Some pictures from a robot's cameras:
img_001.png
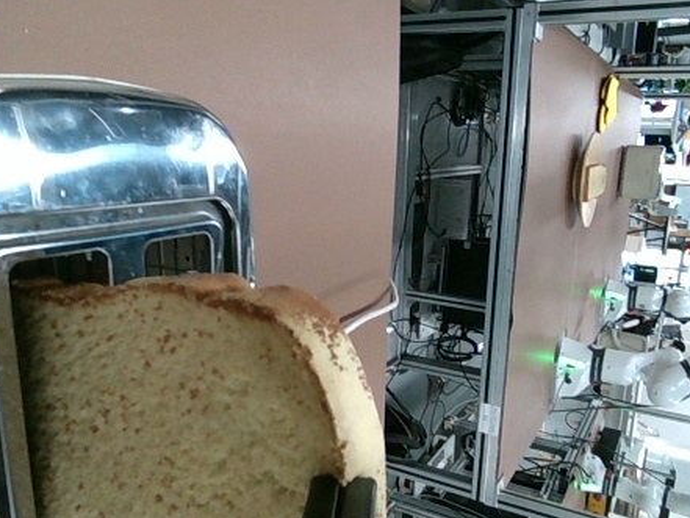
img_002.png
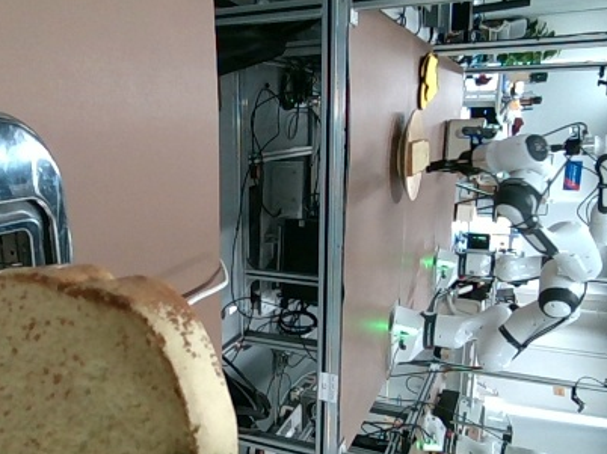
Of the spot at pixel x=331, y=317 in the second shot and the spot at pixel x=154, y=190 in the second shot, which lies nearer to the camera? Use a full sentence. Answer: Between the spot at pixel x=331, y=317 in the second shot and the spot at pixel x=154, y=190 in the second shot, the one closer to the camera is the spot at pixel x=154, y=190 in the second shot.
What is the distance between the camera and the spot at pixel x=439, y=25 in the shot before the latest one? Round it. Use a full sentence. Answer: The estimated depth of the spot at pixel x=439, y=25 in the shot before the latest one from the camera is 1.4 meters.
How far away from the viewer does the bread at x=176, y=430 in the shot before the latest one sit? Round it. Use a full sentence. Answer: Seen from the camera, the bread at x=176, y=430 in the shot before the latest one lies at a depth of 0.2 meters.
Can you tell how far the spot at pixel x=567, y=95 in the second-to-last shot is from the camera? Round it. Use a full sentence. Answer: The spot at pixel x=567, y=95 in the second-to-last shot is at a depth of 1.6 meters.
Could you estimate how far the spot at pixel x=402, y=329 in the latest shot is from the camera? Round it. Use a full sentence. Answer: The spot at pixel x=402, y=329 in the latest shot appears at a camera distance of 2.1 meters.
